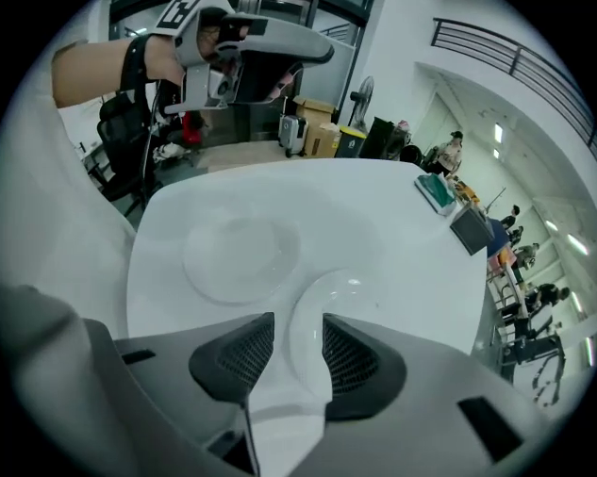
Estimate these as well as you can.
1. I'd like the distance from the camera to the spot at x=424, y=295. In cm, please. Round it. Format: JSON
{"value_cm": 19}
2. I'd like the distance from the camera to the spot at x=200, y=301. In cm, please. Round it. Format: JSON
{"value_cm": 13}
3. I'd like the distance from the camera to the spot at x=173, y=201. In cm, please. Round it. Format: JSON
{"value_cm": 21}
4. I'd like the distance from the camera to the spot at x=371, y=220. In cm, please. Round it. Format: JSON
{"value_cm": 26}
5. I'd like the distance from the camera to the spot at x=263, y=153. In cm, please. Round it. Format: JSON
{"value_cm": 178}
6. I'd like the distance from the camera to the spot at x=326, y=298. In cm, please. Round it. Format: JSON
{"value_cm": 16}
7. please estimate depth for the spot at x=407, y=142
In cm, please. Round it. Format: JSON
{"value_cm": 210}
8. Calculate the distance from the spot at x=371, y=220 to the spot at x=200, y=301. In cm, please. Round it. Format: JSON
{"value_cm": 31}
